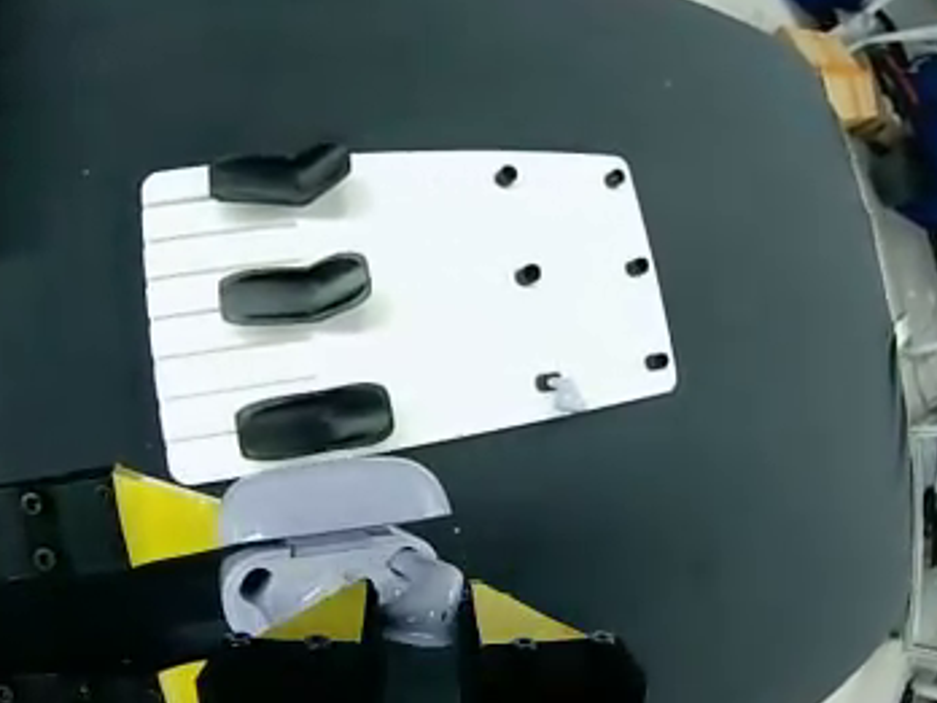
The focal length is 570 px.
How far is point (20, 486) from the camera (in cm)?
9.6
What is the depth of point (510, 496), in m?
0.31
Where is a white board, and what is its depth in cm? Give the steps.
Location: (450, 329)
Edges: (378, 154), (427, 444)
Size in the image = sqrt((427 - 378)^2 + (444 - 154)^2) = 294 px
True size ≈ 16.0 cm
Depth = focal length * true size / size in the image = 570 * 16.0 / 294 = 31.0 cm
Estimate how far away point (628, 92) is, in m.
0.37
